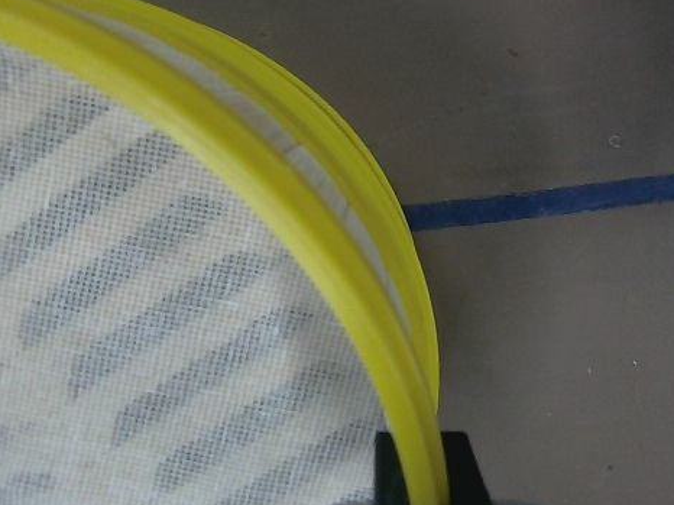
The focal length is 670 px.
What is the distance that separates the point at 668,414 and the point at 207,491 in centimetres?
18.7

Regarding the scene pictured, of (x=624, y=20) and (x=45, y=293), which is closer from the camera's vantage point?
(x=45, y=293)

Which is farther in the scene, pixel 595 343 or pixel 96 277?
pixel 595 343

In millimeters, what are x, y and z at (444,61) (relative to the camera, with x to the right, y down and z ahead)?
(39, -69, 238)

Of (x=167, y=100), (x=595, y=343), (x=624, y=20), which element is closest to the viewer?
(x=167, y=100)

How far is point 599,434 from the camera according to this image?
26.3cm

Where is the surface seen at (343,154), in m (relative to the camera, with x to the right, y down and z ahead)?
(0.002, -0.033, 0.224)

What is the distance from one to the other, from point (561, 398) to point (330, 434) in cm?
13.6

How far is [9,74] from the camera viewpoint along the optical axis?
0.476 feet

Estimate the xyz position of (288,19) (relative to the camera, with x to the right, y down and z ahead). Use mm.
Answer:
(-17, -82, 237)

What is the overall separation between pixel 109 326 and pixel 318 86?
12.0 centimetres

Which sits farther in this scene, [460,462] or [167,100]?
[460,462]

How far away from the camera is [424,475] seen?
122mm

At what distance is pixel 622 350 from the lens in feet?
0.842

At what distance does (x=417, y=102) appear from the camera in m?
0.241

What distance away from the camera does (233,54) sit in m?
0.225

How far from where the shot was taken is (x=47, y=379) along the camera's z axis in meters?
0.166

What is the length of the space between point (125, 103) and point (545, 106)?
0.563 feet

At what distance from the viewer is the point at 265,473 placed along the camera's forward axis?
166mm

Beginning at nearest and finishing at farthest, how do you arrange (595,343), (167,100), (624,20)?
1. (167,100)
2. (624,20)
3. (595,343)

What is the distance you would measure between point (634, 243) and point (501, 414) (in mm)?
83

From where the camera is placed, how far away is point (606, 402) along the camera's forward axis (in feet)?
0.855

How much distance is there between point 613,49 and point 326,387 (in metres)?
0.166
